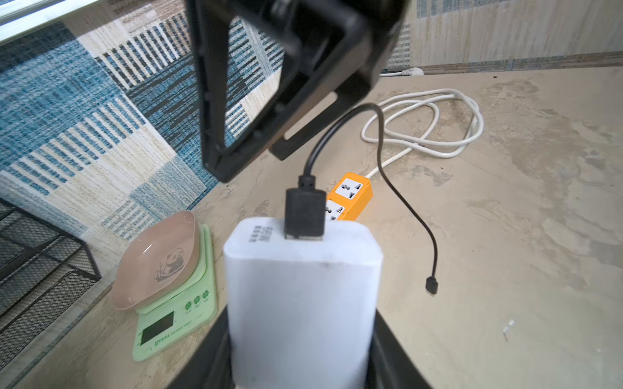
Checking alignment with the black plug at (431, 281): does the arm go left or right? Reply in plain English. For alignment with the black plug at (431, 281), the direction of travel is right.
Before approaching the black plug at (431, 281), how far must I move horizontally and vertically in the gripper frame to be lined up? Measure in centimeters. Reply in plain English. In the gripper's own frame, pointing the fingers straight at the black plug at (431, 281) calls for a shift of 15.1 centimeters to the right and 11.7 centimeters down.
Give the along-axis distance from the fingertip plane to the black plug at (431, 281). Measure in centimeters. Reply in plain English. Along where the gripper points, the separation between its tips and the black plug at (431, 281) is 11.8 centimeters.
